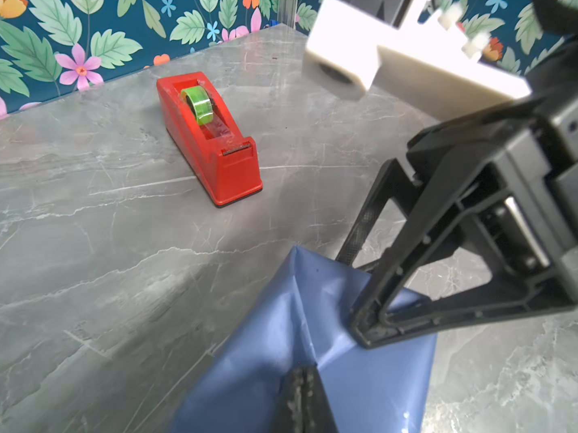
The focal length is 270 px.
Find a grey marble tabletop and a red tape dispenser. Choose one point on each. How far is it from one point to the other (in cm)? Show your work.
Grey marble tabletop: at (58, 233), depth ≈ 26.6 cm
Red tape dispenser: at (212, 142), depth ≈ 29.1 cm
Gap in the image plane ≈ 16.8 cm
Depth gap = 29.1 − 26.6 = 2.5 cm
Straight-line distance = √(gap in the image plane² + depth gap²) = √(16.8² + 2.5²) = 17.0 cm
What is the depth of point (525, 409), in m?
0.242
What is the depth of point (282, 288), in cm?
13.2
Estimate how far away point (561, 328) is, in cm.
29.6
